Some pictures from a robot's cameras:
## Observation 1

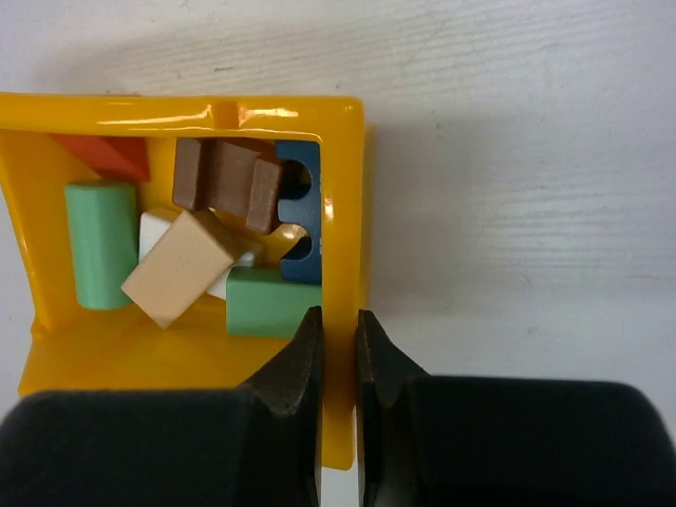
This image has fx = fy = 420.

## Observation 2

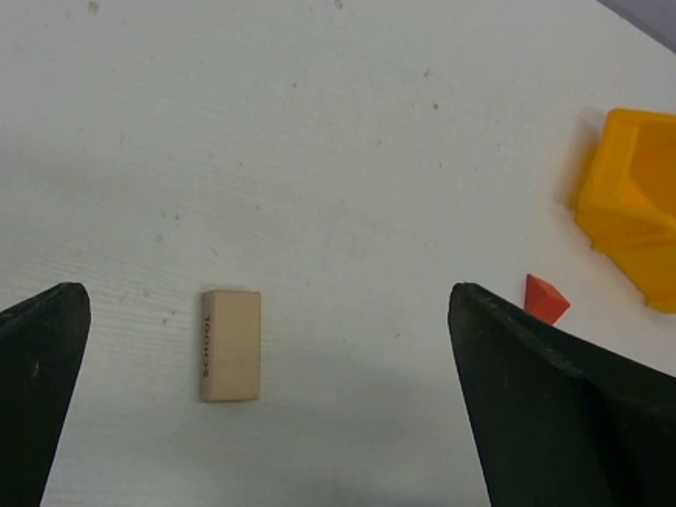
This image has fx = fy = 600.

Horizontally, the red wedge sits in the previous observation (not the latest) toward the left.
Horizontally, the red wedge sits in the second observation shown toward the right.
